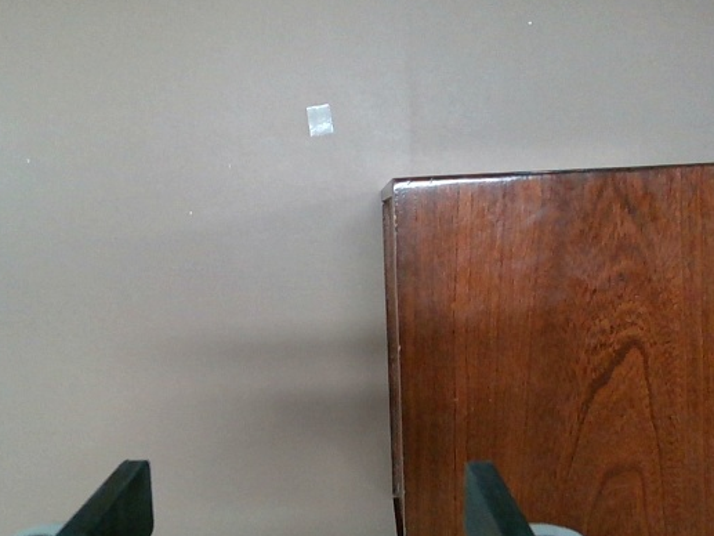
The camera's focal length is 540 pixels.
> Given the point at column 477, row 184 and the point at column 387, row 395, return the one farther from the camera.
The point at column 387, row 395.
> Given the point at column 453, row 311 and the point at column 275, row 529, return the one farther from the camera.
The point at column 275, row 529.
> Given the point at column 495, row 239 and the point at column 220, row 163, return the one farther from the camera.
The point at column 220, row 163.
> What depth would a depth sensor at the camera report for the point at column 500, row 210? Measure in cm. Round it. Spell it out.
Thirty-five centimetres.
